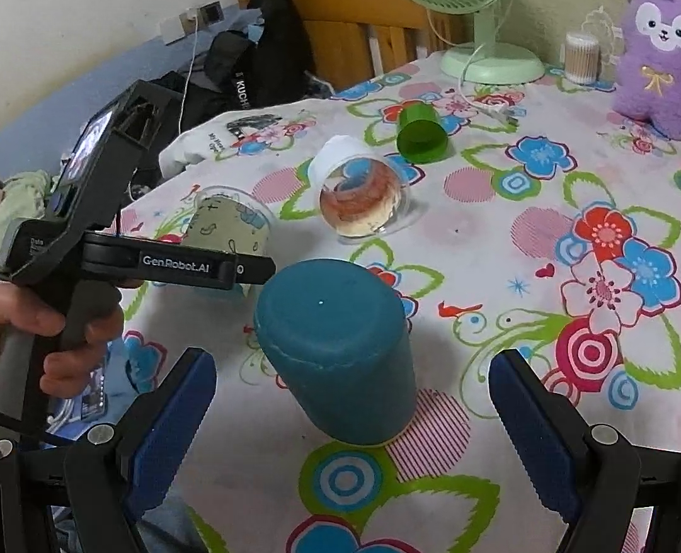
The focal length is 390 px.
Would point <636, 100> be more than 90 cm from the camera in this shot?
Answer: No.
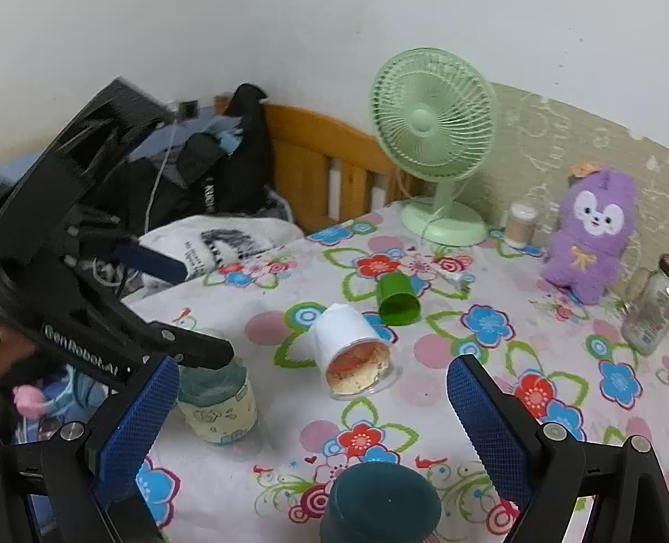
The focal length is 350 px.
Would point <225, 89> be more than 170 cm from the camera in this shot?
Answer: No.
